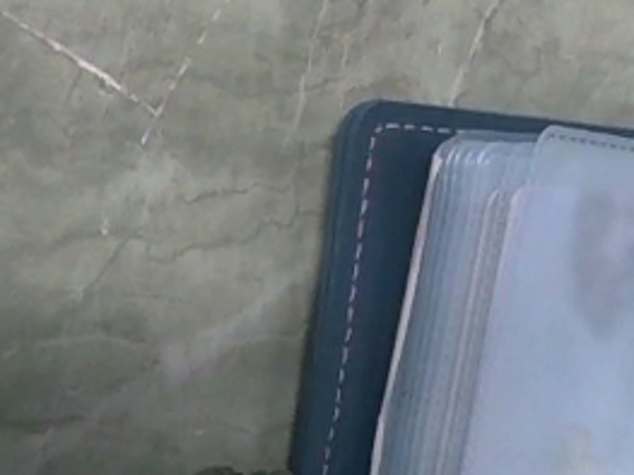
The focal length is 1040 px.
Q1. So how far away from us is pixel (466,174) in this picture?
A1. 14.5 centimetres

Q2. So how far away from us is pixel (222,249) in this picture?
A2. 14.1 centimetres

Q3. So how far away from us is pixel (432,210) in this picture?
A3. 14.7 centimetres

Q4. So how far away from us is pixel (49,312) in this picture?
A4. 13.2 centimetres

Q5. So how far away from us is pixel (124,92) in this picture?
A5. 13.1 centimetres

Q6. So how far away from us is pixel (27,121) in this picture?
A6. 12.6 centimetres

